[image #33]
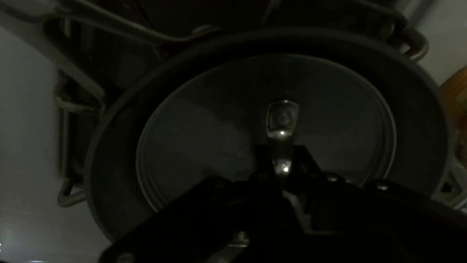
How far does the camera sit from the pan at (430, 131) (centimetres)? About 16.2 cm.
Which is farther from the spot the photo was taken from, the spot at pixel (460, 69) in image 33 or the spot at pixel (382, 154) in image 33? The spot at pixel (460, 69) in image 33.
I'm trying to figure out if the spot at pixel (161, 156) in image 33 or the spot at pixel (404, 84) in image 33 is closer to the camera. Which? The spot at pixel (404, 84) in image 33.
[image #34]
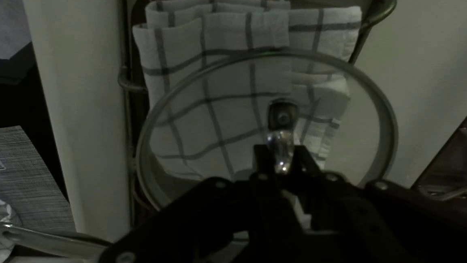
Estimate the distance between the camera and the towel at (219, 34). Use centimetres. About 21.3 cm.
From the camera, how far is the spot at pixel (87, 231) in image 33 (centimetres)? About 29.3 cm.
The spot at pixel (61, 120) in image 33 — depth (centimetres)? About 22.3 cm.
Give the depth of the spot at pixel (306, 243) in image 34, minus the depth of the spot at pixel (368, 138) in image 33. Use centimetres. -10.5 cm.
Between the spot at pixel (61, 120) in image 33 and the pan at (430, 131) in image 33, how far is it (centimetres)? About 24.4 cm.
